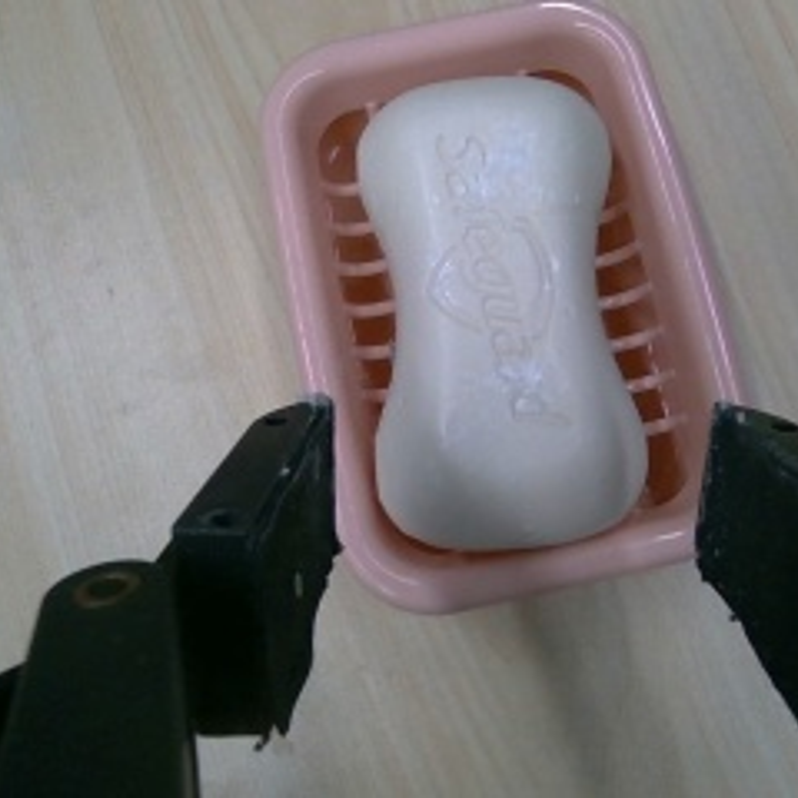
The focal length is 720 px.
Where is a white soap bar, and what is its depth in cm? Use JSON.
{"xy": [500, 314], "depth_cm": 12.6}
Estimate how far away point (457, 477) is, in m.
0.126
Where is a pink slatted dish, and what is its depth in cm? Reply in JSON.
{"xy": [310, 300], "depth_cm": 14.4}
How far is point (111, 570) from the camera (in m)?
0.069
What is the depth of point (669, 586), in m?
0.167
